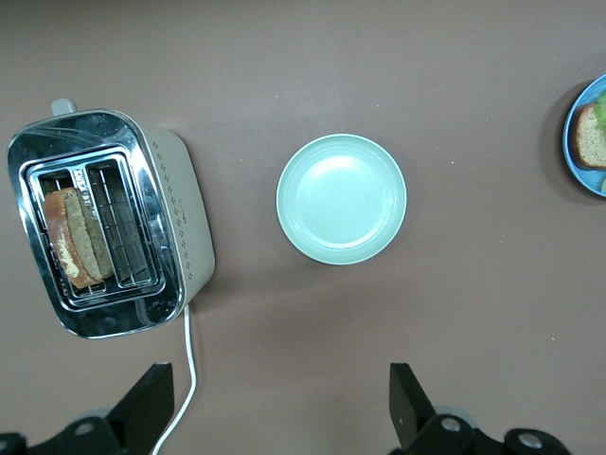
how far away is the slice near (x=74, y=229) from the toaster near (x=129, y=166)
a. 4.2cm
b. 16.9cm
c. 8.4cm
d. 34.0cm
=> c.
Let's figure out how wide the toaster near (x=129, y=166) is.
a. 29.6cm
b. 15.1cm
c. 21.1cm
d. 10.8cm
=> c.
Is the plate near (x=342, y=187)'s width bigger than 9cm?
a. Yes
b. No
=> a.
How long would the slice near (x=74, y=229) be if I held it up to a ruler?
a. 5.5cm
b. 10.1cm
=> b.
